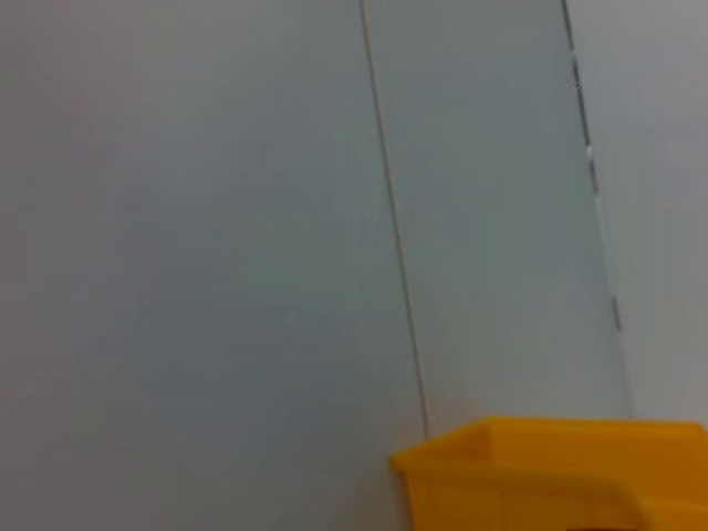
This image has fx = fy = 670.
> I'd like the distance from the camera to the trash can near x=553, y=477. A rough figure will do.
42 centimetres
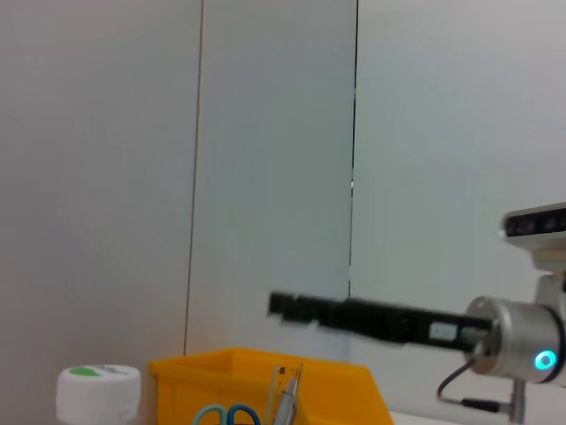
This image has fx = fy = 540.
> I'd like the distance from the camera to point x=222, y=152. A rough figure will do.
66 centimetres
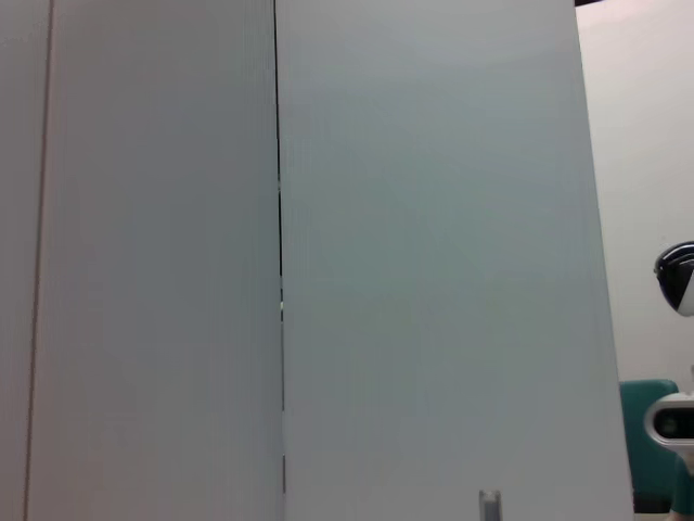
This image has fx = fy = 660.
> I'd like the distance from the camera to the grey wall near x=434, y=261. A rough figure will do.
80 centimetres
